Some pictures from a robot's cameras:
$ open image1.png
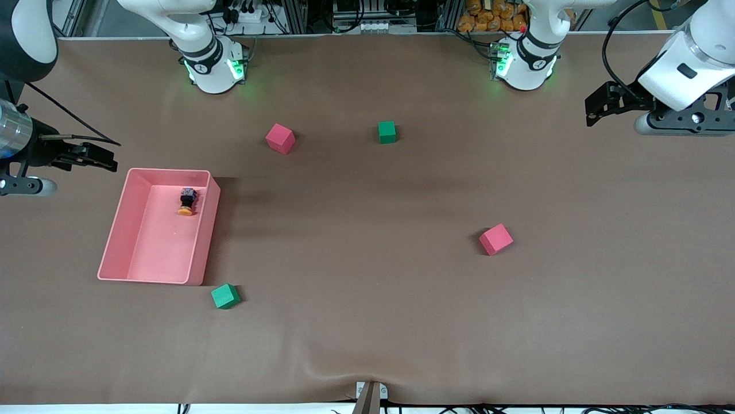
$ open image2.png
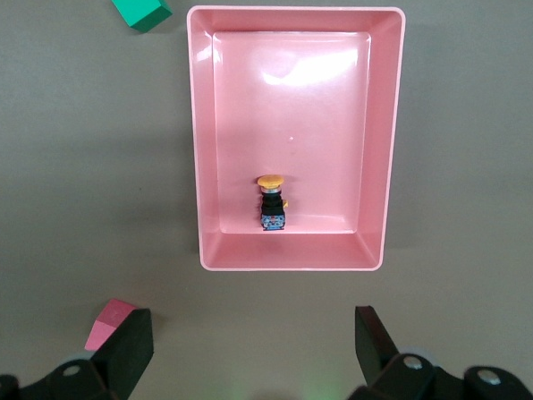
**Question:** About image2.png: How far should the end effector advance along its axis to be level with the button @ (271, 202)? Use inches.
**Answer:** 14 inches.

